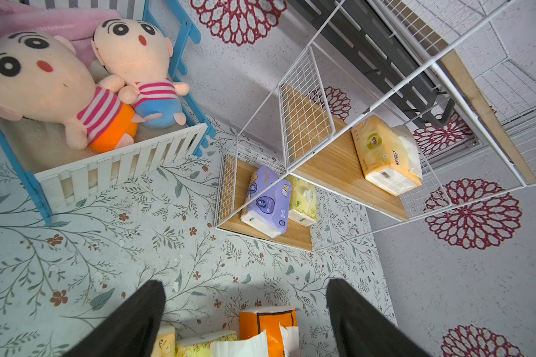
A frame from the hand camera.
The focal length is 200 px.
Input: How far is the crib at x=117, y=167 displaced sideways from the gripper fingers? Answer in mm.
Output: From here, 216 mm left.
Input: How deep is the crib at x=117, y=167 relative to the fingertips, in the gripper's pointing direction? Answer in mm.
Output: Roughly 235 mm ahead of the tips.
